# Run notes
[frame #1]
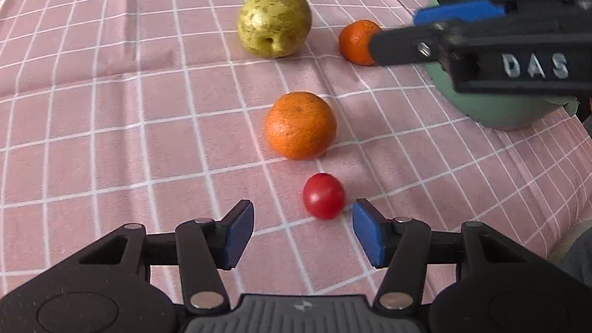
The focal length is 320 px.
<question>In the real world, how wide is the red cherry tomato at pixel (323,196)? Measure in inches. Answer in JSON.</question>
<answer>{"estimate_in": 1.1}</answer>
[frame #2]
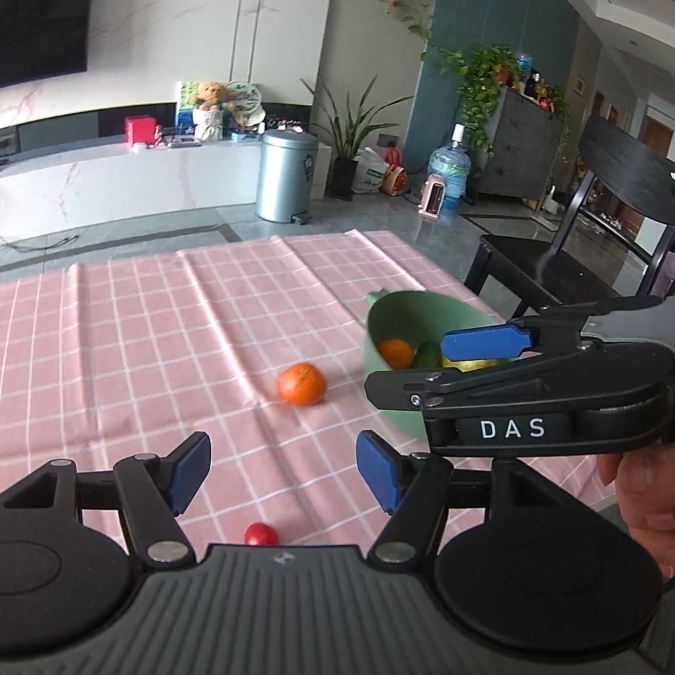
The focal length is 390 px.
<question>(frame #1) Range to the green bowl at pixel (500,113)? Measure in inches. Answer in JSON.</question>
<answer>{"estimate_in": 10.5}</answer>
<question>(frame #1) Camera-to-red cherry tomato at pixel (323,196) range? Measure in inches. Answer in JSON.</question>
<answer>{"estimate_in": 7.7}</answer>
